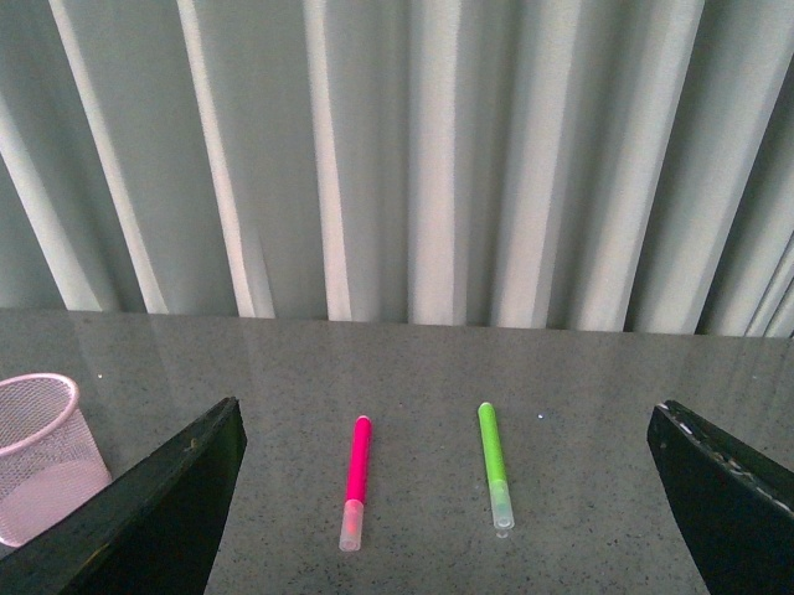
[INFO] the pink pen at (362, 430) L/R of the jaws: left
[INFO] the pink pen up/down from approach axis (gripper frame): down: 25.9 cm
